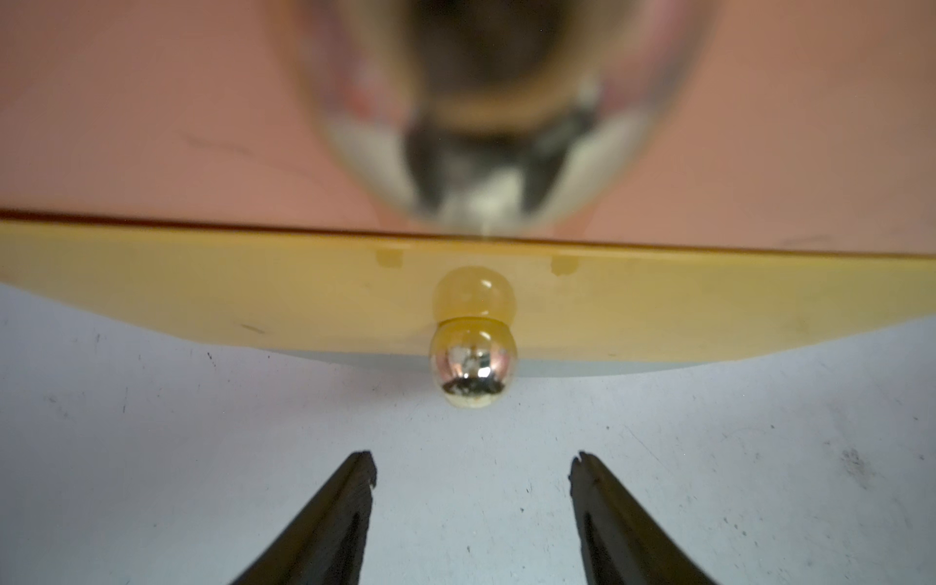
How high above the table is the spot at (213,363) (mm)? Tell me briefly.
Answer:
It's 0 mm up.
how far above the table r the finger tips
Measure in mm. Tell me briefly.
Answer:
I'd estimate 116 mm.
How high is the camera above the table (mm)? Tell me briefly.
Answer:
The camera is at 223 mm.
